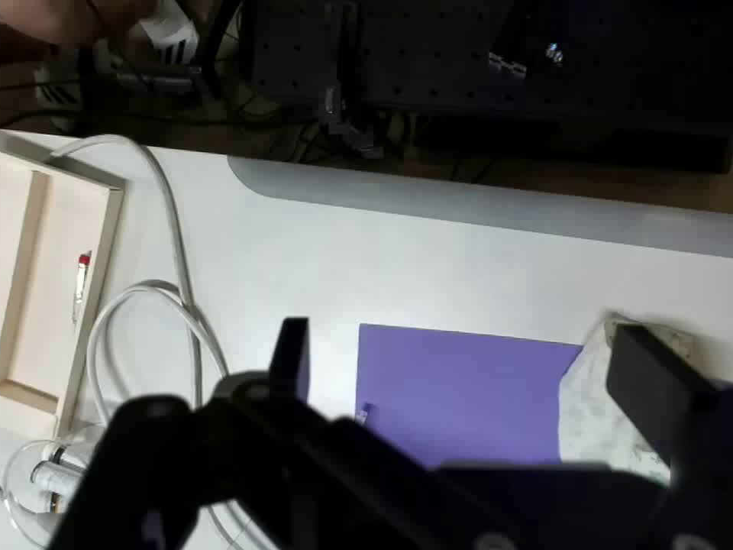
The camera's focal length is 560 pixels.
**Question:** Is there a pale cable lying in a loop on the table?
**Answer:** Yes, a pale cable is looped on the table.

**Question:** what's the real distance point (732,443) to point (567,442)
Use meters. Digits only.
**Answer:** 0.408

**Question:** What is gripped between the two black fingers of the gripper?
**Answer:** Nothing can be seen gripped between the open fingers.

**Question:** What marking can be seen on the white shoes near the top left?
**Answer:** The white shoes have dark stripes on them.

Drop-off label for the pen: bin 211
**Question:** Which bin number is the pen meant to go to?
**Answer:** Bin 211

